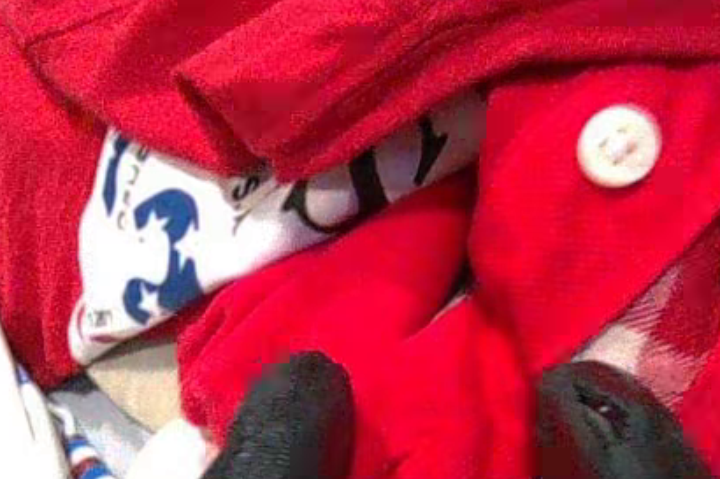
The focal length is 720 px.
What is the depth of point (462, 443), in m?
0.106
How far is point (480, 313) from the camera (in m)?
0.118
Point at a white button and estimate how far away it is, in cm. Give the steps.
Location: (619, 146)
Endpoints: (588, 177), (649, 116)
Apparent size = √((649 − 588)² + (177 − 116)²) = 86 px
Actual size ≈ 1.1 cm
Depth = focal length × actual size ÷ apparent size = 720 × 1.1 ÷ 86 = 9.2 cm
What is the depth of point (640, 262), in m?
0.099
